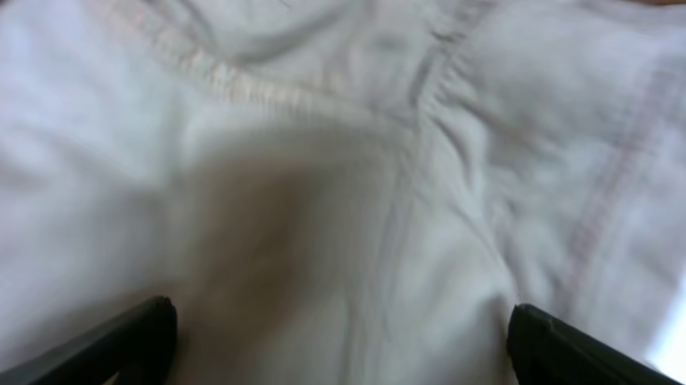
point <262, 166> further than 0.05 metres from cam yep
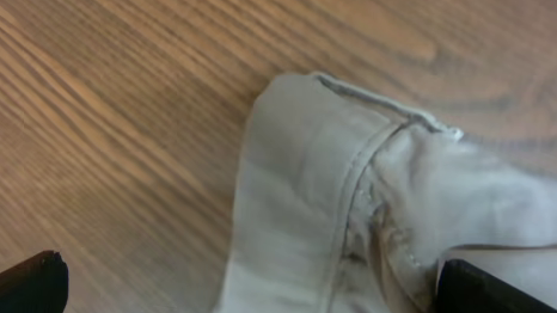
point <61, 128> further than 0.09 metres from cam yep
